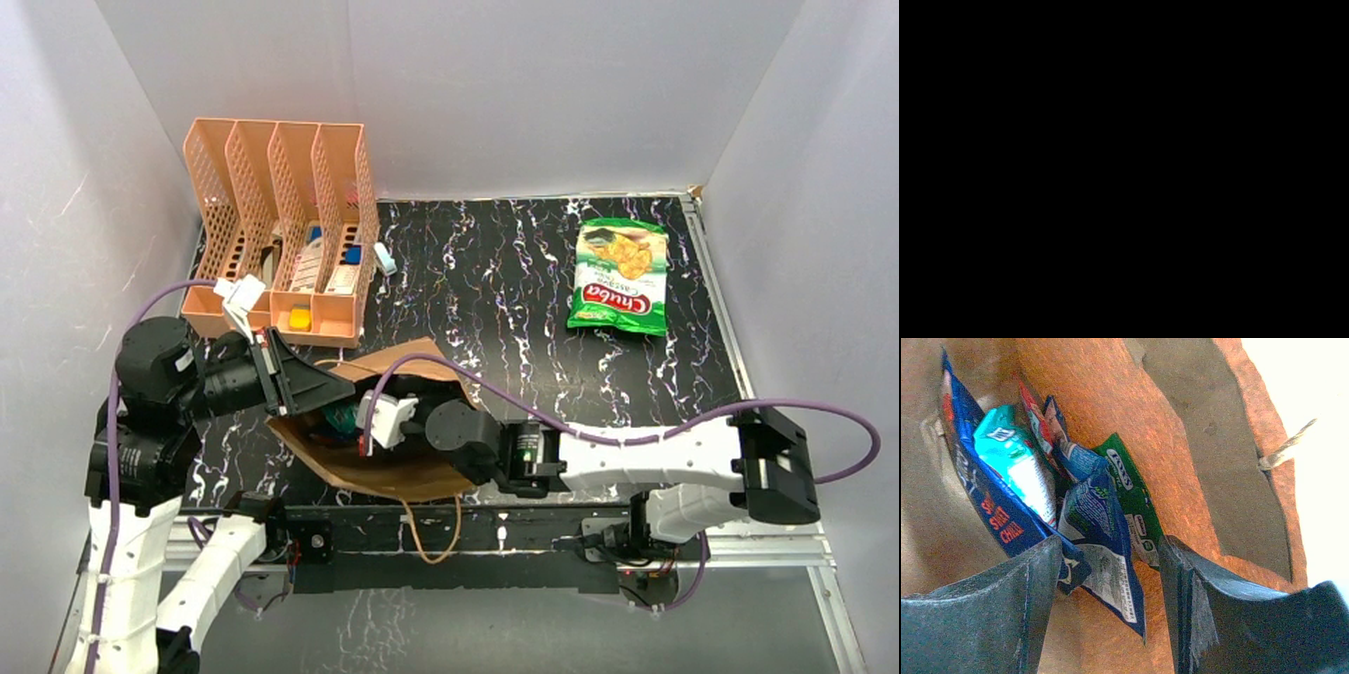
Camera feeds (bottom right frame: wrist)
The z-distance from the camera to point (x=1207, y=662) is 8.0 cm.
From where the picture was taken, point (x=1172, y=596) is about 12.7 cm away.
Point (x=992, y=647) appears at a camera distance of 7.0 cm.
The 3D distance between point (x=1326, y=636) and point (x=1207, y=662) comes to 4.9 cm.
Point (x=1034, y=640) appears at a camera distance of 10.6 cm.
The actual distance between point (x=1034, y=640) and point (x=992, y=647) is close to 3.8 cm.
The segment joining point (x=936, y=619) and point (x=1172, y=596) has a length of 9.9 cm.
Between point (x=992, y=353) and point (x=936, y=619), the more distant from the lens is point (x=992, y=353).
